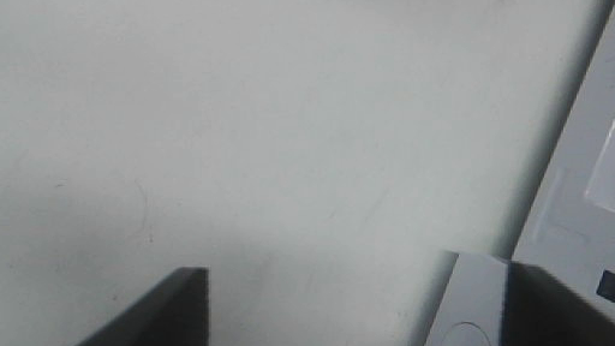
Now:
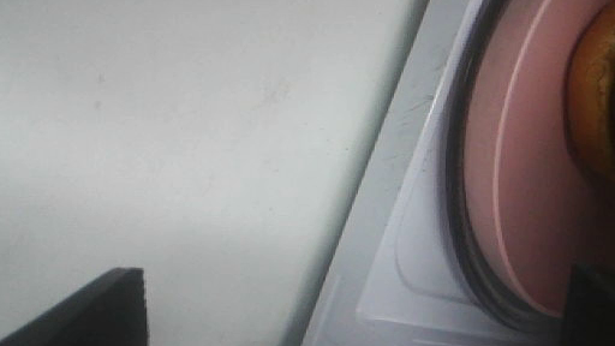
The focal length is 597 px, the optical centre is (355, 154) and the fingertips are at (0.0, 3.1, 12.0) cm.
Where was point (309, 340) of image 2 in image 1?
[533, 225]
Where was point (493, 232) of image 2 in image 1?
out of view
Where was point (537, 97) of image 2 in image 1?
out of view
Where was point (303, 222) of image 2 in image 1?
[521, 125]
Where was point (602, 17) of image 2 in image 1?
out of view
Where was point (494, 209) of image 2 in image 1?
out of view
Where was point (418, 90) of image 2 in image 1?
out of view
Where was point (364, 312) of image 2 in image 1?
[591, 198]
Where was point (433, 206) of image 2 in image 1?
out of view
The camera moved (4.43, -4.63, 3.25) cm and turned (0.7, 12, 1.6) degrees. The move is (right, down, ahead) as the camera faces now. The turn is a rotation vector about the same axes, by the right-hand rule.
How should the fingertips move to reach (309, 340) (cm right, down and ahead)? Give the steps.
Same point in image 1: (533, 225)
Lens distortion: small
Corrected for the turn = (533, 225) rotated by (-0.7, -12, -1.6) degrees = (405, 226)
Parallax in y = 226 − 340 = -114 px
Pixels from centre = 226 − 154 = 72 px
Depth = (focal length × move down − pixels from centre × move ahead) ÷ parallax = (597 × (-4.63) − 72 × 3.25) ÷ (-114) = (-2764.11 − 234) ÷ (-114) = -2998.11 ÷ (-114) = 26.3 cm
Right of the camera = (x − centre x) × depth ÷ focal length = (309 − 355) × 26.3 ÷ 597 = -2.0 cm
Down from the camera = (y − centre y) × depth ÷ focal length = (340 − 154) × 26.3 ÷ 597 = 8.2 cm
Offset = (right, down, depth) − fingertips = (-2.0, 8.2, 26.3) − (0.0, 3.1, 12.0) = (-2.0, 5.1, 14.3) cm
Between the fingers? no
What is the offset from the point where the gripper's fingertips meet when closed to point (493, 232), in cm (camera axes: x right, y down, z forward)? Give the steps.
Same point in image 1: out of view, so can't triangulate
Depth by eye ≈ 25.9 cm
Right of the camera = (x − centre x) × depth ÷ focal length = (493 − 355) × 25.9 ÷ 597 = 6.0 cm
Down from the camera = (y − centre y) × depth ÷ focal length = (232 − 154) × 25.9 ÷ 597 = 3.4 cm
Offset = (right, down, depth) − fingertips = (6.0, 3.4, 25.9) − (0.0, 3.1, 12.0) = (6.0, 0.3, 13.9) cm
Between the fingers? no
